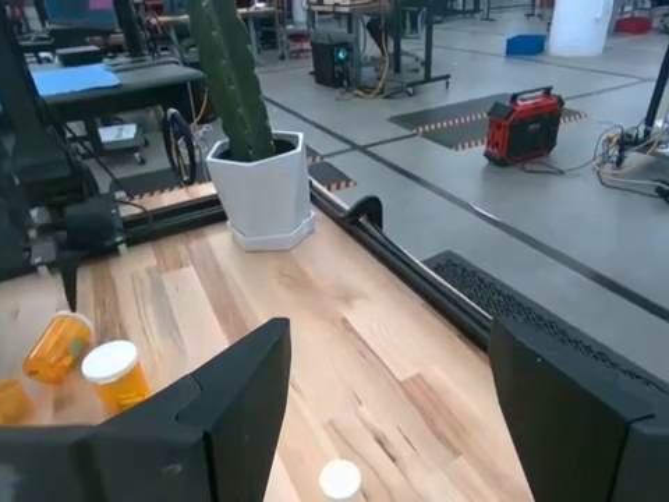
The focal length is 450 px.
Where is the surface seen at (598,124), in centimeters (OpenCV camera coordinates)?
(215.9, -103.1, 362.8)

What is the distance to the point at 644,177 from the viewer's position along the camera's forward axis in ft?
8.85

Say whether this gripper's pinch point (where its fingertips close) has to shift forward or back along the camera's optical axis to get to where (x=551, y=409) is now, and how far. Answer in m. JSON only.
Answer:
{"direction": "back", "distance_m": 0.035}

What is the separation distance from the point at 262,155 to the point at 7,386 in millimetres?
391

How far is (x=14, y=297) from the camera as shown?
23.97 inches

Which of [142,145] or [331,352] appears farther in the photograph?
[142,145]

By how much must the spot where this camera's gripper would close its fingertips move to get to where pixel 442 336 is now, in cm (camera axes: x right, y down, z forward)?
(10.6, 7.4, 37.8)

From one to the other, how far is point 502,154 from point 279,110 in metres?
2.57

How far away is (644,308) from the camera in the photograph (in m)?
1.74

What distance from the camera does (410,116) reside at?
13.943 ft

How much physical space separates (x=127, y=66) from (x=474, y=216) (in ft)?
6.16

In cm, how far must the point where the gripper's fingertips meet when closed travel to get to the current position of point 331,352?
38.3

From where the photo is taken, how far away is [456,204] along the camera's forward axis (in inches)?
105.44

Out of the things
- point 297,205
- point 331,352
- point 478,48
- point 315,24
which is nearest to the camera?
point 331,352

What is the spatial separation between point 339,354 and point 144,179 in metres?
3.04

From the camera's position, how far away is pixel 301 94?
5.31m

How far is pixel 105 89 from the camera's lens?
1109 mm

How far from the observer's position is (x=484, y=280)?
3.395 ft

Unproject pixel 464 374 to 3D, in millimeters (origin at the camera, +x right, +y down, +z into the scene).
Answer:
(128, 122, 441)

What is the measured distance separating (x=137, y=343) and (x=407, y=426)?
1.042 ft

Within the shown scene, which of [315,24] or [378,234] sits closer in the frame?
[378,234]

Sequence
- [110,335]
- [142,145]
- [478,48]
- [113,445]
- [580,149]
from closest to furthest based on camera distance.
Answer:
[113,445]
[110,335]
[580,149]
[142,145]
[478,48]

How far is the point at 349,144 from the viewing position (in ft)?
12.23

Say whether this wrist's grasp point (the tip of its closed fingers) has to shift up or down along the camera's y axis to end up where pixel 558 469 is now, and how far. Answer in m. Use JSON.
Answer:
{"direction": "down", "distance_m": 0.017}

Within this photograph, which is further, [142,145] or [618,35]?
[618,35]

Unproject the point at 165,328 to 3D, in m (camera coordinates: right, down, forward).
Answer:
(-0.200, 0.092, 0.533)

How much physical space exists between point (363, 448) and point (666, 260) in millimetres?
2206
